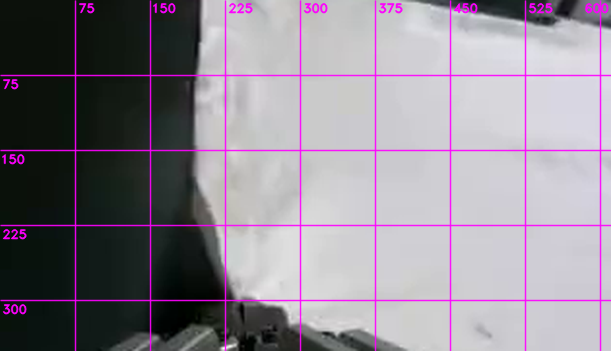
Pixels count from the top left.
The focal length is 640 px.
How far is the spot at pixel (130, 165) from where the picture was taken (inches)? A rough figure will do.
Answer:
14 in
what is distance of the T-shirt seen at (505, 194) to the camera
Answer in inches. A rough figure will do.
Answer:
16 in
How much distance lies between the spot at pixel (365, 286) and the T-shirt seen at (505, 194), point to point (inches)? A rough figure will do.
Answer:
6 in
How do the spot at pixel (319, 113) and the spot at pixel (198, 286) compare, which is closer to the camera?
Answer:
the spot at pixel (198, 286)
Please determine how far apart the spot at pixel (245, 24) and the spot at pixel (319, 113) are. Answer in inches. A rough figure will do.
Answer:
5 in
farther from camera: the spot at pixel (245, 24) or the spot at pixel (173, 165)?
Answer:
the spot at pixel (245, 24)
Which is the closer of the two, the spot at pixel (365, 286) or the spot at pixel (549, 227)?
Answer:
the spot at pixel (365, 286)
